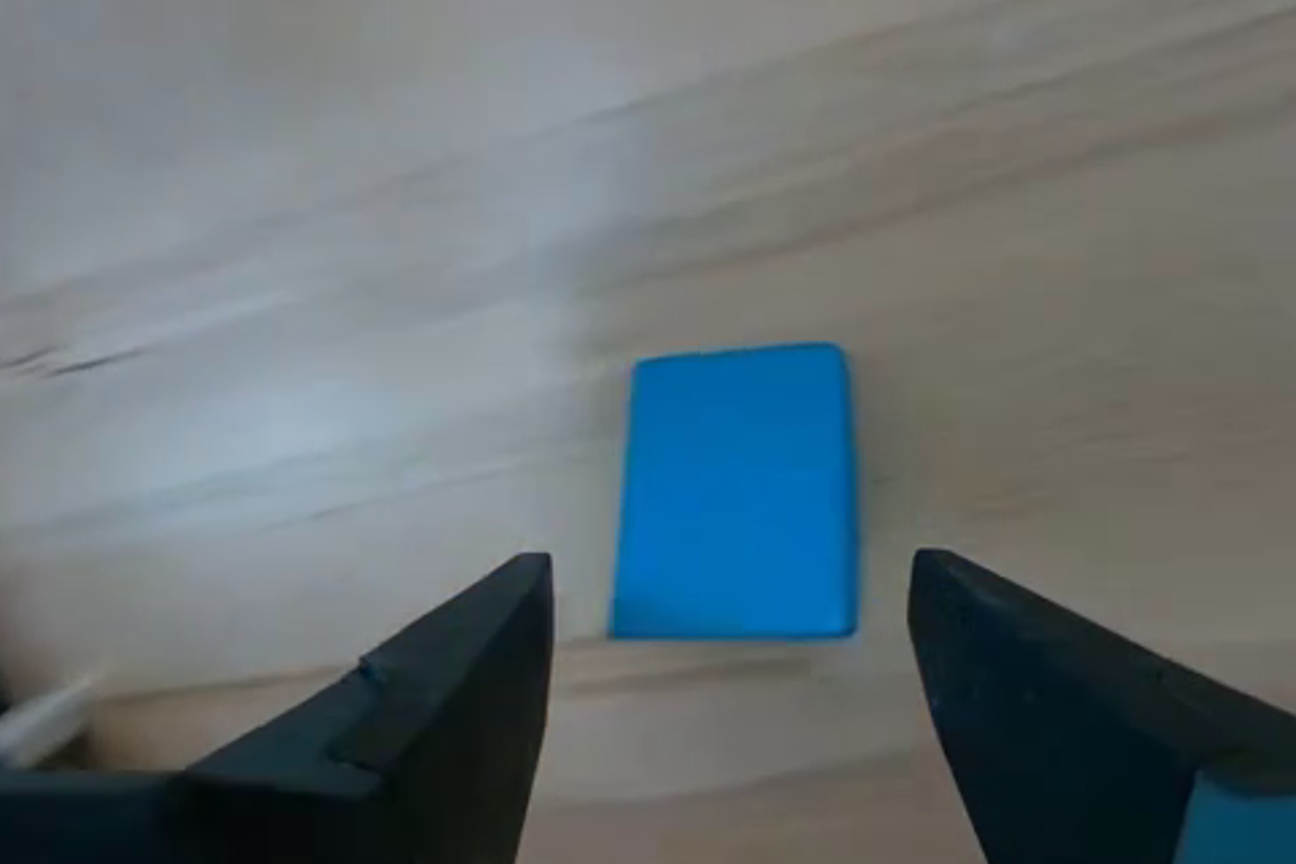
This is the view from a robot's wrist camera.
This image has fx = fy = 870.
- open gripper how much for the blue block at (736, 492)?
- About 0.03 m.
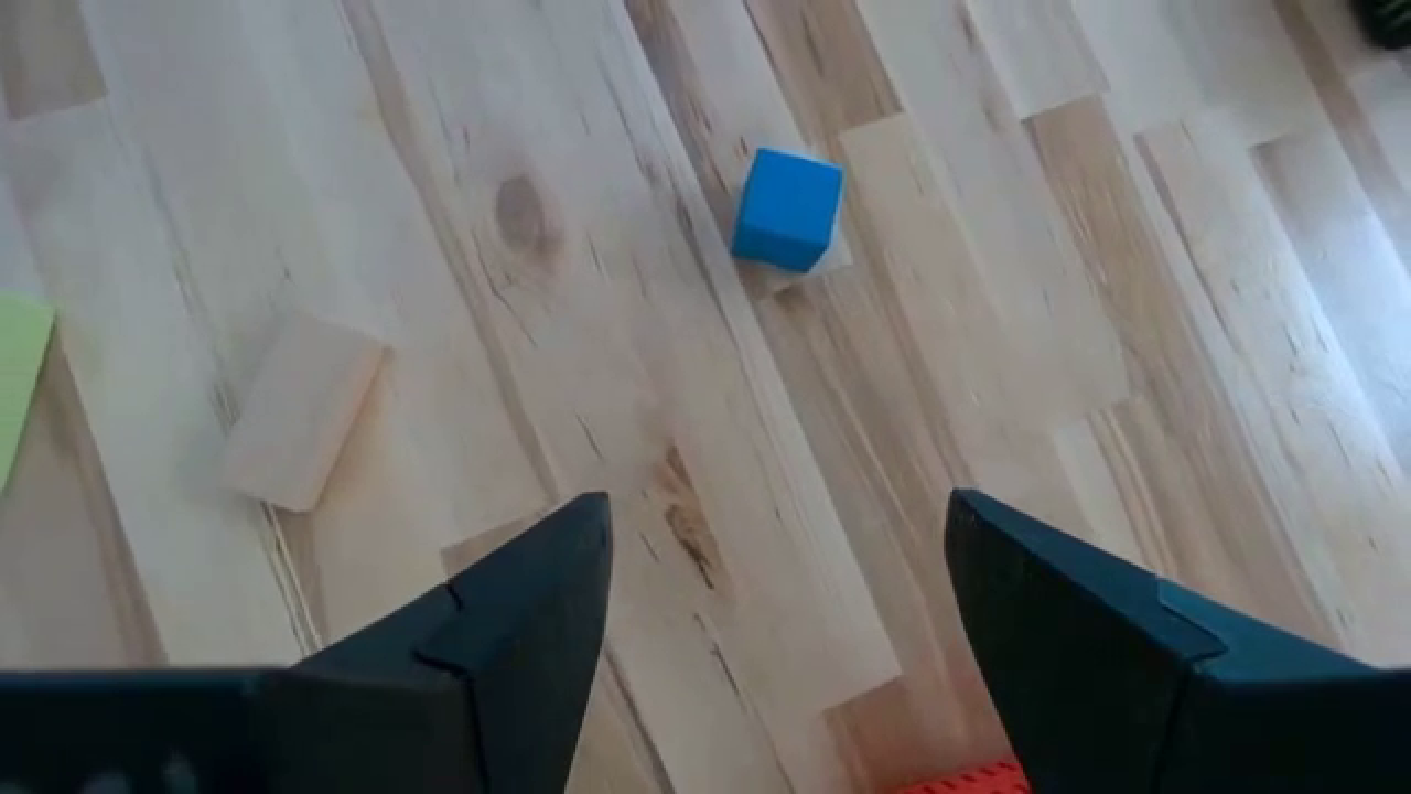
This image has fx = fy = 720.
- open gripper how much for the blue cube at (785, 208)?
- About 0.03 m.
